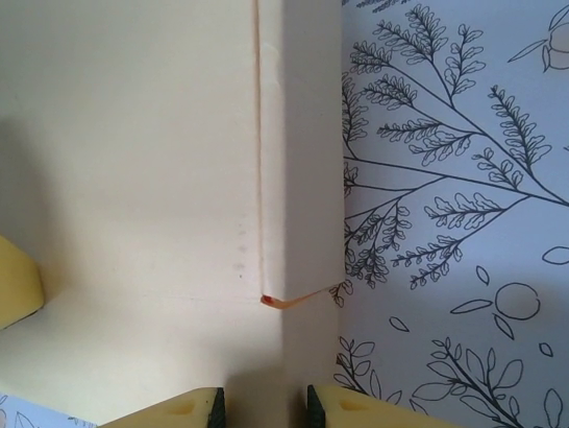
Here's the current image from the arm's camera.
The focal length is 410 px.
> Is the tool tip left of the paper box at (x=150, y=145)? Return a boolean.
False
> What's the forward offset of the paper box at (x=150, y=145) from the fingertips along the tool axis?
About 1.2 in.
